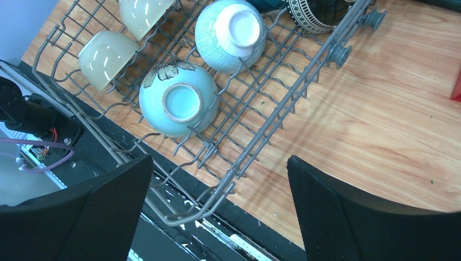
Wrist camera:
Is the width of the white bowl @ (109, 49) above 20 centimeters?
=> no
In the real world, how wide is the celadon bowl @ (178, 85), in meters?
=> 0.113
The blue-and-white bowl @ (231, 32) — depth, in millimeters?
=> 311
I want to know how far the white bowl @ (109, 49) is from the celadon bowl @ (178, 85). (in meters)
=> 0.177
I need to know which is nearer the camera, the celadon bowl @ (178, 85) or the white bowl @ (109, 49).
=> celadon bowl
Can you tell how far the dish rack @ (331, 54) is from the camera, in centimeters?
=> 26.5
